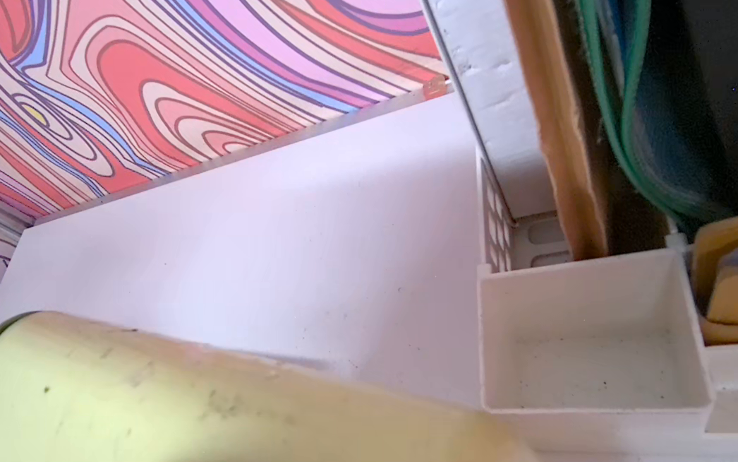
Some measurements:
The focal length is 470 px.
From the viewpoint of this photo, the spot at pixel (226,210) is 0.521 m away.
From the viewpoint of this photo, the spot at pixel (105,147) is 0.617 m away.
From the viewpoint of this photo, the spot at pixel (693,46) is 0.153 m away.
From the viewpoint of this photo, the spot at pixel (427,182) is 0.409 m away.
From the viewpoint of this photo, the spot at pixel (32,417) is 0.123 m away.
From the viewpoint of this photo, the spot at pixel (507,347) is 0.274 m away.
